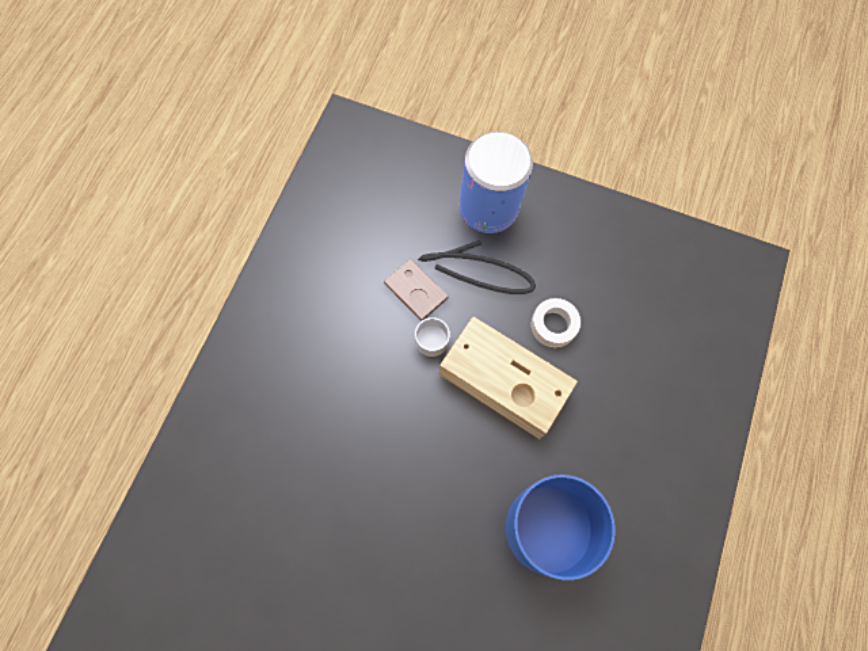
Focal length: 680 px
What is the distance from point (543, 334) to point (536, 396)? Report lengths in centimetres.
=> 8.1
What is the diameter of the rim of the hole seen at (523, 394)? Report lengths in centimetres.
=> 2.6
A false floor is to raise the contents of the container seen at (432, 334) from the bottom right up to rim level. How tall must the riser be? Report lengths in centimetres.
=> 2.2
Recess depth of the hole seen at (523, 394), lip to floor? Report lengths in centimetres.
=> 2.0
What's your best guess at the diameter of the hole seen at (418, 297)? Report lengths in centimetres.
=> 2.1
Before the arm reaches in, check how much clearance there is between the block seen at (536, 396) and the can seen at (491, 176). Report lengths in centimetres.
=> 12.1
